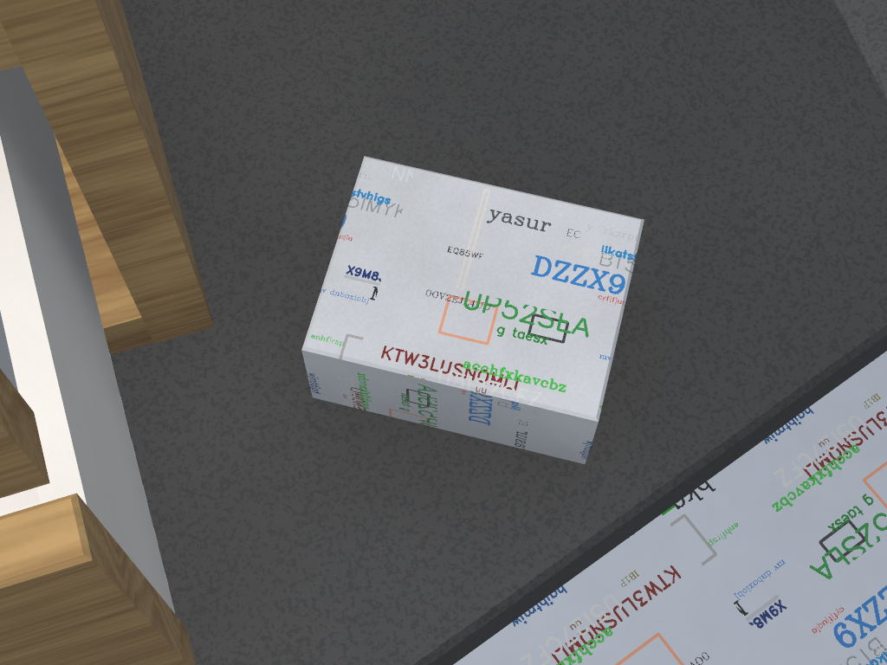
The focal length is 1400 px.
- width of the box at x=472, y=308 in scene: 7.5 cm.
- the box at x=472, y=308 depth: 35.3 cm.
